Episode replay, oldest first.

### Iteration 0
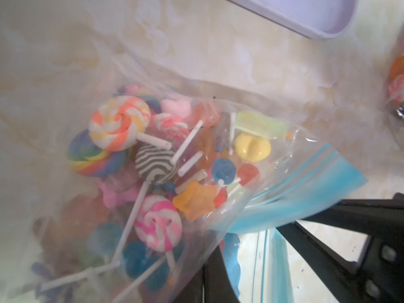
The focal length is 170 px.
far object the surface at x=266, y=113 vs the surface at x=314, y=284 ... the surface at x=314, y=284
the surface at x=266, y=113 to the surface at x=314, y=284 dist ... 17 cm

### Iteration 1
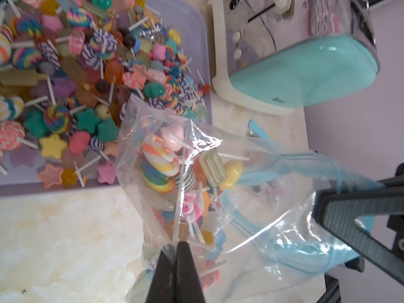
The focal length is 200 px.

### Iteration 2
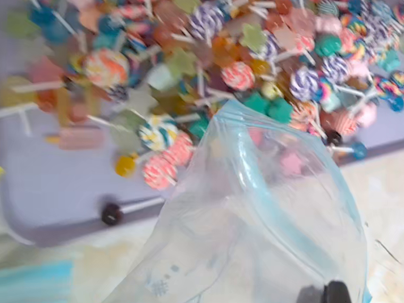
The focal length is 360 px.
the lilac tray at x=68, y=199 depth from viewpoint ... 30 cm
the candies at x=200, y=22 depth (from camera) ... 28 cm
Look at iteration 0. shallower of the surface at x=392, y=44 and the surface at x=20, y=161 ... the surface at x=20, y=161

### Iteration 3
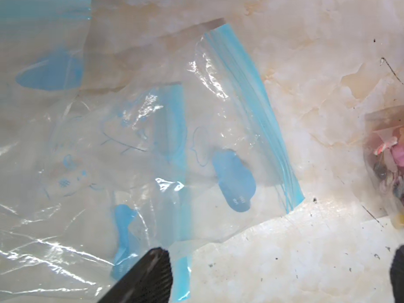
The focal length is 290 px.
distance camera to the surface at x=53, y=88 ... 25 cm
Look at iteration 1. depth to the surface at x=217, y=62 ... 34 cm

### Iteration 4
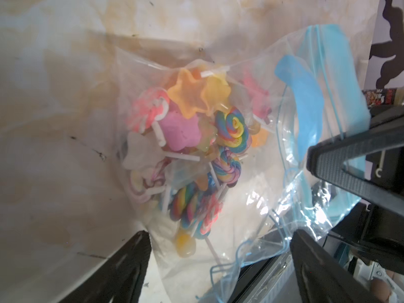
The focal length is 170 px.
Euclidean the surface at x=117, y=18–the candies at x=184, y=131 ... 6 cm

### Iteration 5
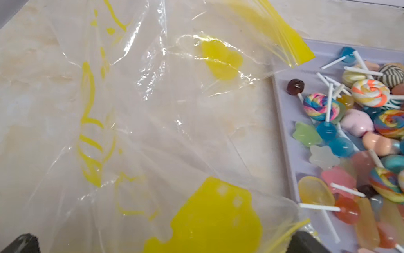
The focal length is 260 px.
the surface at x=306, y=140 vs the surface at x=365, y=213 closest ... the surface at x=365, y=213
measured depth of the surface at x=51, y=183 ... 17 cm
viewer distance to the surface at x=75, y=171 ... 18 cm
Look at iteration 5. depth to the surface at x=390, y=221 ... 18 cm
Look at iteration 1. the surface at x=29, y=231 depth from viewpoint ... 17 cm
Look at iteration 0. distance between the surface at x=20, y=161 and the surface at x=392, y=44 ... 33 cm
